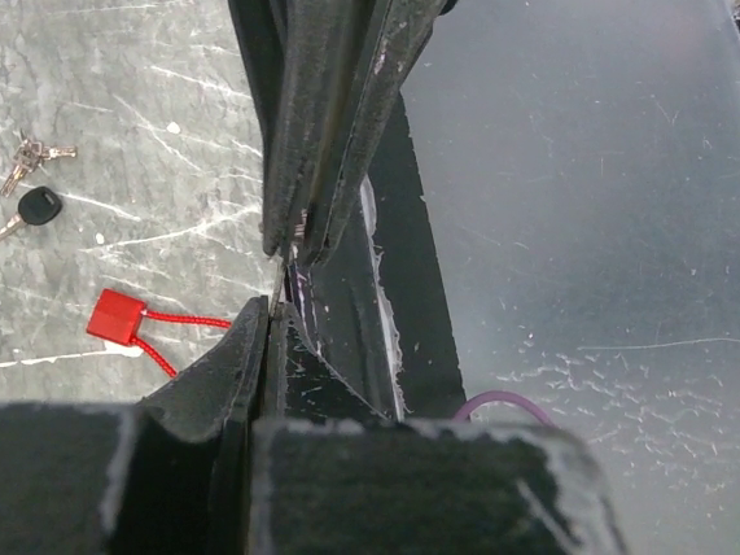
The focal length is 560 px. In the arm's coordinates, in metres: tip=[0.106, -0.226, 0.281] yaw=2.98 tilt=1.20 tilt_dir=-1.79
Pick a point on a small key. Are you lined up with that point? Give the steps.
Small key: at (38, 205)
Where the gripper would land if it went straight down: (239, 384)
Offset right in the picture ~ -0.153 m
Offset up in the picture ~ 0.125 m
Picture right, in the arm's axes = (cos(yaw), sin(yaw)) = (cos(2.98), sin(2.98)) = (-0.987, 0.161)
Picture up, in the arm's axes = (-sin(yaw), cos(yaw)) = (-0.161, -0.987)
Move = offset right * picture right + offset up * picture up = -0.153 * (-0.987, 0.161) + 0.125 * (-0.161, -0.987) = (0.131, -0.148) m
New position = tip + move = (0.106, -0.226) + (0.131, -0.148) = (0.237, -0.374) m
Length of the move = sqrt(0.131**2 + (-0.148)**2) = 0.198 m
Lined up (within 0.02 m)? 0.198 >= 0.02, so no
